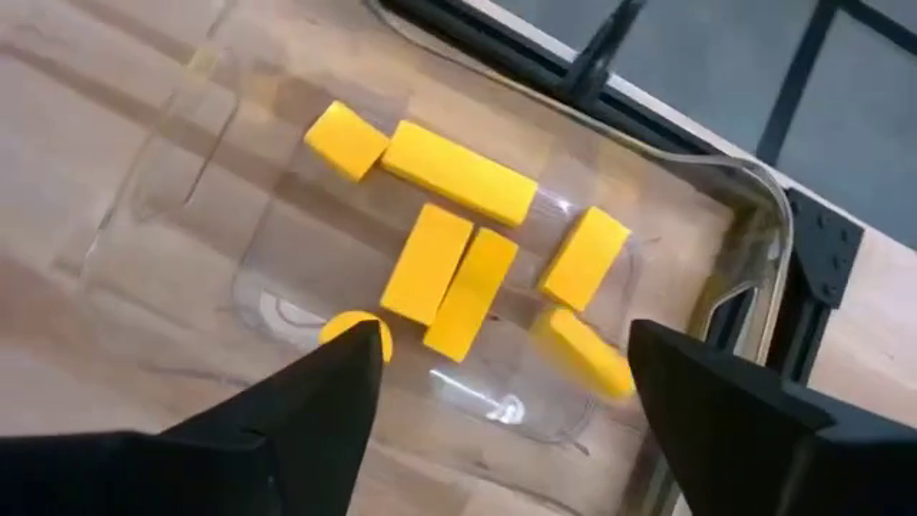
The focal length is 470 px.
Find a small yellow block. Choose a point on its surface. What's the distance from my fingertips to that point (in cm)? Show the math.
Where the fingertips would meet: at (513, 338), depth ~ 10.9 cm
Small yellow block: at (348, 142), depth ~ 26.2 cm
Forward = object depth - fingertip depth = 26.2 - 10.9 = 15.3 cm
Right of the fingertips ~ -7.8 cm
Down from the fingertips ~ -8.4 cm
Distance = sqrt(forward**2 + right**2 + down**2) = sqrt(15.3**2 + (-7.8)**2 + (-8.4)**2) = 19.1 cm
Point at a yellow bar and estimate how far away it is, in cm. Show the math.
Pixel: (570, 278)
Opposite edges: (558, 300), (611, 216)
Size in pixels = sqrt((611 - 558)**2 + (300 - 216)**2) = 99 px
Real size ~ 6.2 cm
Distance = focal length * real size / size in pixels = 470 * 6.2 / 99 = 29.4 cm
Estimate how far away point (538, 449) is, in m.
0.279
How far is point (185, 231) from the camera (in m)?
0.265
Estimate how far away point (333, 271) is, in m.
0.275
